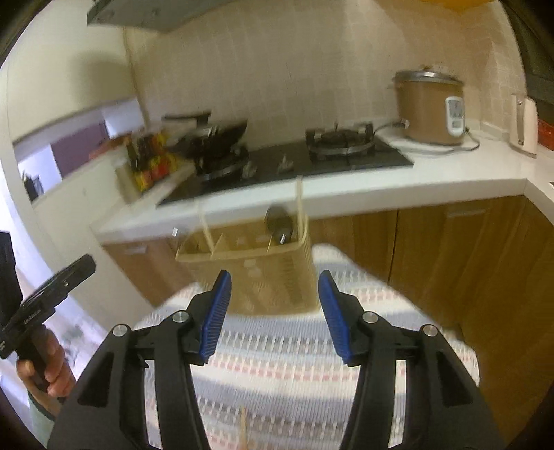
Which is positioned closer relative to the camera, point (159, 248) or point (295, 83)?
point (159, 248)

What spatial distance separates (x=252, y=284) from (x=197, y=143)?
18.02 inches

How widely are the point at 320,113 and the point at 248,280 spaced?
813 mm

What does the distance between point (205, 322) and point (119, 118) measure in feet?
4.524

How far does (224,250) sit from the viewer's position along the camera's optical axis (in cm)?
33.5

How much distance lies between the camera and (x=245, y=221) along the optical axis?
313 millimetres

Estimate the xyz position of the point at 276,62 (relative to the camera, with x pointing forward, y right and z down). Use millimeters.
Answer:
(710, 3, -692)

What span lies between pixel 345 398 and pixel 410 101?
2.493ft

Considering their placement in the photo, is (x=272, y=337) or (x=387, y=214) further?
(x=387, y=214)

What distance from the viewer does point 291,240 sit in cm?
28.3

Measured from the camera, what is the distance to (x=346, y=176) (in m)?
0.435

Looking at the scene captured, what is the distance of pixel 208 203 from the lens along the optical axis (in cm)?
50.1

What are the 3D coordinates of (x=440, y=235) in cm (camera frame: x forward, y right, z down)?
(42.3, 41.7, 2.7)

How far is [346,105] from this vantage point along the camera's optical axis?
0.779 metres

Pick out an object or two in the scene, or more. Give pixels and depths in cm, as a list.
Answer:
- dark spoon (278, 222): 28.5 cm

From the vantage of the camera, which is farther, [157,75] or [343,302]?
[157,75]

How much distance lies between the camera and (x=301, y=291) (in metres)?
0.285

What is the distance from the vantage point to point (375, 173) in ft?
1.378
